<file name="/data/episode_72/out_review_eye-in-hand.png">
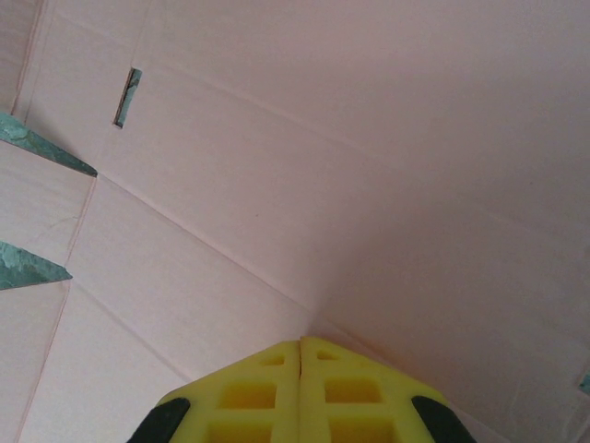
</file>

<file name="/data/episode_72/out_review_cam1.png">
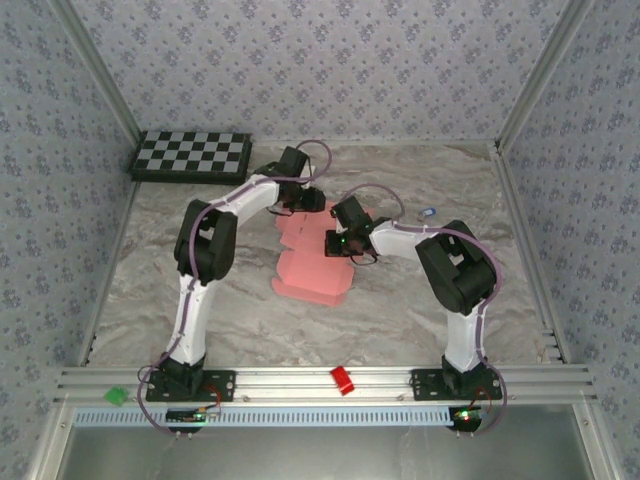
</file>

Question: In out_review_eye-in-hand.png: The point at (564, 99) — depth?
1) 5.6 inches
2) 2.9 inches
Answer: 2) 2.9 inches

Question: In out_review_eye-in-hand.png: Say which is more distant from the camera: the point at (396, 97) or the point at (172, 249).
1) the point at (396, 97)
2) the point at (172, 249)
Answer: 2) the point at (172, 249)

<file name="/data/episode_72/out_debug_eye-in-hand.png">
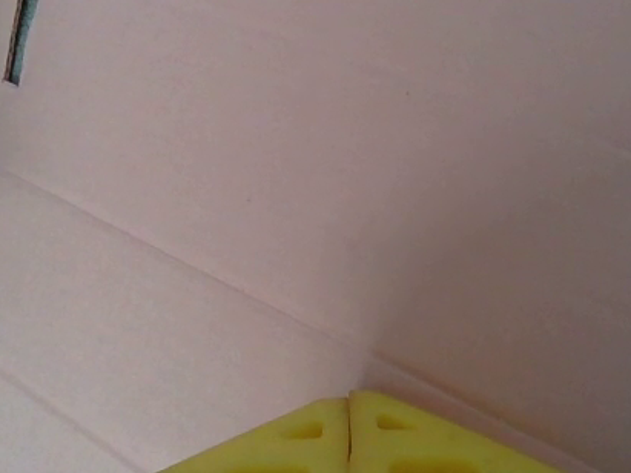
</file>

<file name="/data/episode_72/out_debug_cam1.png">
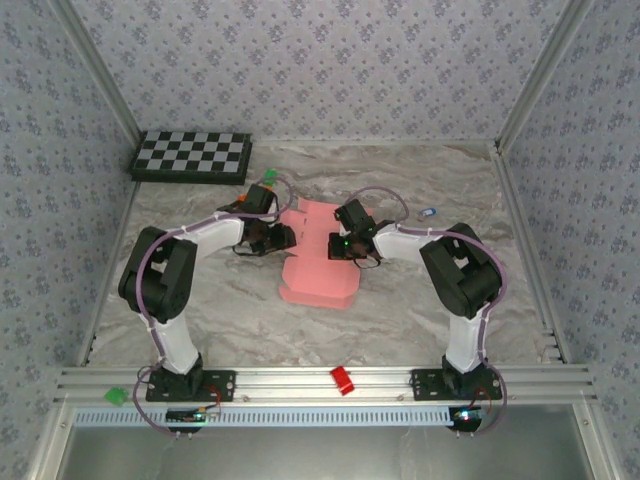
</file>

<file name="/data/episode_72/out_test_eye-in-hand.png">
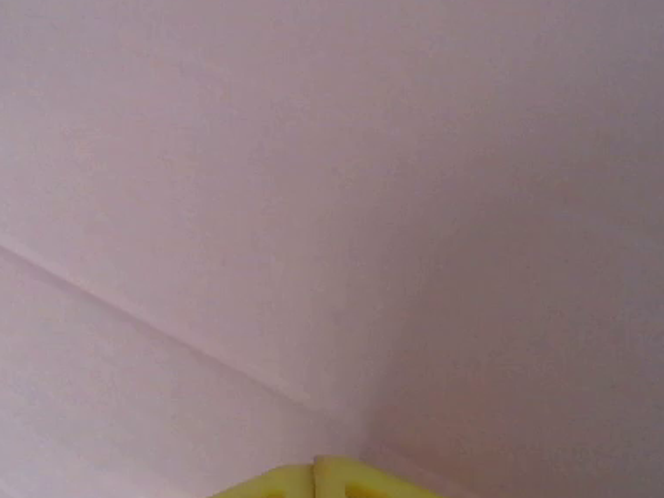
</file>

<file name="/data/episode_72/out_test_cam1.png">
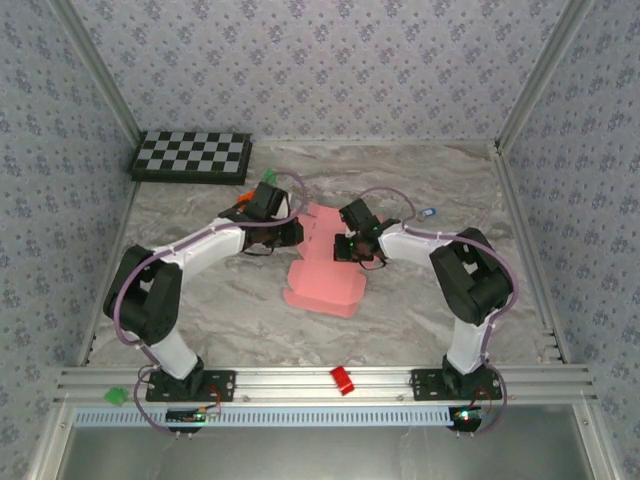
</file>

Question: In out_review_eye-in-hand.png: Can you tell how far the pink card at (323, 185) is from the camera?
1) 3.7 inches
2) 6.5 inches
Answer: 1) 3.7 inches

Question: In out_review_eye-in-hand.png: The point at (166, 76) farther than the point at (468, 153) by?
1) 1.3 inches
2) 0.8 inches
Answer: 1) 1.3 inches

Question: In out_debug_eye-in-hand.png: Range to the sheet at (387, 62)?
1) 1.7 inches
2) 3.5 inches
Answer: 2) 3.5 inches

